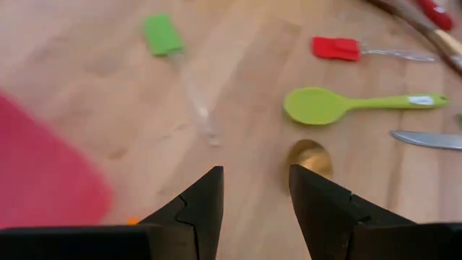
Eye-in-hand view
Input: What side-to-side motion aligns the claw with the green spatula @ (315,107) (inches)? Return JSON. Positive means right.
Output: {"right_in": 3}
Input: Do I correct left or right to get aligned with the red spatula @ (55,191)? Return JSON.
Output: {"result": "left"}
Input: Say the move that gets the fingers lined up with the brown spoon @ (440,35). Measure in inches. Return JSON. Count right and up as positive.
Output: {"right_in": 11, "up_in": 3}
Input: How far does the TCP still need to travel forward to reach the level of the green spatula @ (315,107) (inches)? Return JSON.
Output: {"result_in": 5}
Input: Vertically, in the tool's frame, how far is it from the tool tip's line to the red spatula @ (55,191) (inches)? Return JSON. Count up as positive.
Output: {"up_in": -2}
Input: With 14 inches more along my pointing direction, would I still be short of the brown spoon @ (440,35)? Return JSON.
Output: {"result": false}
